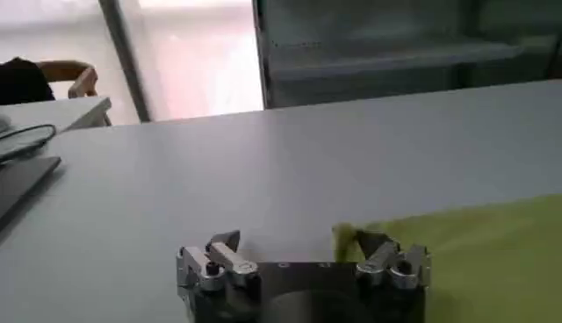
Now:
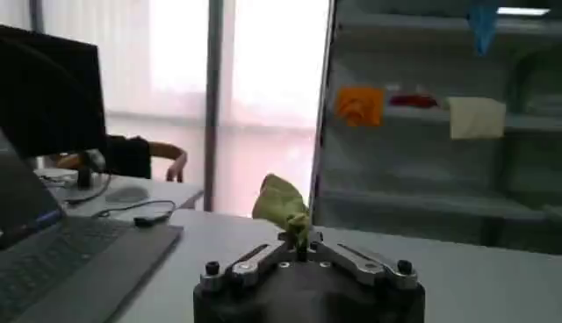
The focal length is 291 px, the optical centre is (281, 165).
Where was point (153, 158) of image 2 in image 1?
[54, 84]
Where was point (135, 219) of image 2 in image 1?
out of view
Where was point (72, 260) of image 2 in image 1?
out of view
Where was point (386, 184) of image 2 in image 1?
[347, 51]
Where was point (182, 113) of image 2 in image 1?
[67, 13]
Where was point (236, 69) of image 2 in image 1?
out of view
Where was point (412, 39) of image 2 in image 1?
out of view
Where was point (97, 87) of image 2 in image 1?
out of view
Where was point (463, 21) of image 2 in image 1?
out of view
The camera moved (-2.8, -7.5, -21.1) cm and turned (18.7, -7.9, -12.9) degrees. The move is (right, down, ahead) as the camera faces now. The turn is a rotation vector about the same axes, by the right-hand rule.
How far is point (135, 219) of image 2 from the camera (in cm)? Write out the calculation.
Same point in image 1: out of view, so can't triangulate
Depth by eye ~ 60.0 cm
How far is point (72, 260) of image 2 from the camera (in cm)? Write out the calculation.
Same point in image 1: out of view, so can't triangulate
Depth by eye ~ 46.1 cm
